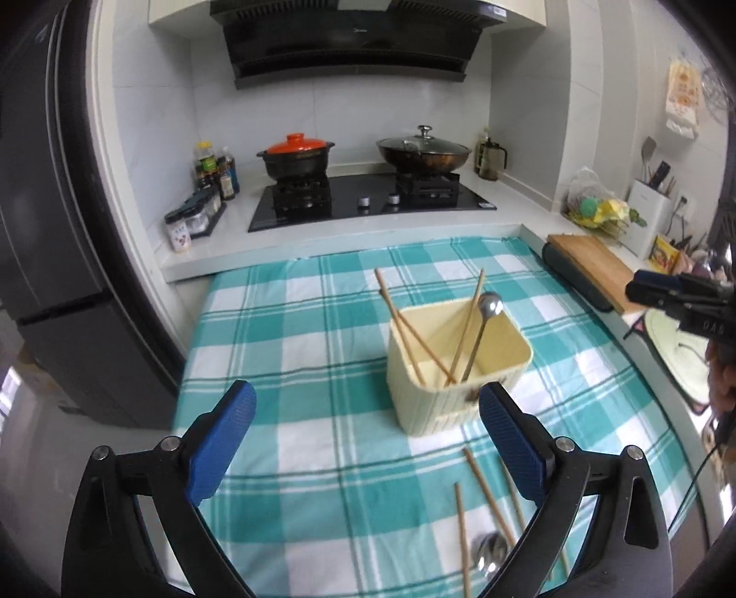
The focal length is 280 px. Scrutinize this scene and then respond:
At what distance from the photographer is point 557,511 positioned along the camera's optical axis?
0.042 m

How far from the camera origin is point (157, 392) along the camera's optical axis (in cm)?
80.3

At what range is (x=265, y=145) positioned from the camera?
37.55 inches

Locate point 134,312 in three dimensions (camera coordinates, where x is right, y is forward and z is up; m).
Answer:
(-0.630, 0.585, -0.022)

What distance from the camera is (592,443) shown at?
0.297 m

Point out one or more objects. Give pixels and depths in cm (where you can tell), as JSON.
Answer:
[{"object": "cream utensil holder", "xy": [456, 405], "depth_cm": 30.0}, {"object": "metal spoon", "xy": [490, 305], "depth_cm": 36.1}, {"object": "lidded wok", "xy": [423, 152], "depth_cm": 72.3}, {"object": "orange-lidded pot", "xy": [297, 159], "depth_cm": 72.6}, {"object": "black hob", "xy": [368, 205], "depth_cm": 78.9}, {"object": "dark fridge", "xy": [51, 207]}]

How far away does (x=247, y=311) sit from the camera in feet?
1.799

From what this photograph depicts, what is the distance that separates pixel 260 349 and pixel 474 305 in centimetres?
35.9

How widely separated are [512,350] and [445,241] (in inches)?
17.42

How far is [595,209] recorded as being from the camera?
2.122 ft

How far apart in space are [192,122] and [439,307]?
108.9cm

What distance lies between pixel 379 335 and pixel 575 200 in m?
0.831

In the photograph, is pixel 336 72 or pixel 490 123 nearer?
pixel 336 72

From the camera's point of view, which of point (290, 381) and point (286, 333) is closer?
point (290, 381)

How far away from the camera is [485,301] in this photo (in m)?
0.365

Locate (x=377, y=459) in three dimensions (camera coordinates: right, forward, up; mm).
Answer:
(15, 328, -199)

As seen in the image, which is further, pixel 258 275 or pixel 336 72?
pixel 336 72

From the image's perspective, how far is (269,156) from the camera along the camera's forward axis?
0.726 m
